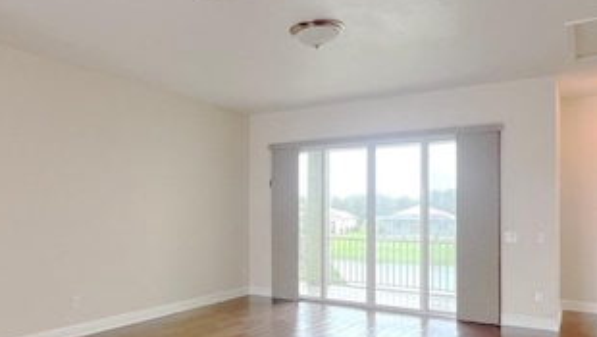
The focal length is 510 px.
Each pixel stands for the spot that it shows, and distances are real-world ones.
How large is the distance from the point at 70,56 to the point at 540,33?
4.18 m

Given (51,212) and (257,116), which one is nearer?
(51,212)

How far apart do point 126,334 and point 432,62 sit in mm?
4219

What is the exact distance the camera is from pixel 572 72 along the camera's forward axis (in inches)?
238

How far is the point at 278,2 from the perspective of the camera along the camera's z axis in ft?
12.3

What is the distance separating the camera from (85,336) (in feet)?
16.3

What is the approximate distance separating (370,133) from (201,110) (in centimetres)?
231

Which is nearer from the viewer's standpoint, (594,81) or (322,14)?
(322,14)

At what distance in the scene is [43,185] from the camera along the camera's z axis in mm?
4727

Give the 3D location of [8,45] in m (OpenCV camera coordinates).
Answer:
(-2.65, -1.12, 4.42)

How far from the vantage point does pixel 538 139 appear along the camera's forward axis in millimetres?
6250

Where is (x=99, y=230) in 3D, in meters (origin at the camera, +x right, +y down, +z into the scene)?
(-2.20, 0.68, 5.32)

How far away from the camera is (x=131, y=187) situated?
229 inches

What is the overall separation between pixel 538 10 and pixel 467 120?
8.23 ft

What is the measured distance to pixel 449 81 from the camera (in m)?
6.32

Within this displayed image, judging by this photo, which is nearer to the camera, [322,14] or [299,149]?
[322,14]

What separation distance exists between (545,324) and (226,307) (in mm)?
3787

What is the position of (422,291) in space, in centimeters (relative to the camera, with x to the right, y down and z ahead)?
(153, 160, 673)

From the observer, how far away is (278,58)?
5.13 metres

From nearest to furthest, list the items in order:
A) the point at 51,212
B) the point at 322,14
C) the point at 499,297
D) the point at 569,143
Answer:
the point at 322,14, the point at 51,212, the point at 499,297, the point at 569,143

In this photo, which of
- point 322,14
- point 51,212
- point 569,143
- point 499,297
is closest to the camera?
point 322,14

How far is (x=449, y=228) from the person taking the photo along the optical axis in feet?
21.9

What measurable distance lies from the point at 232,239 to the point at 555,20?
15.9 feet
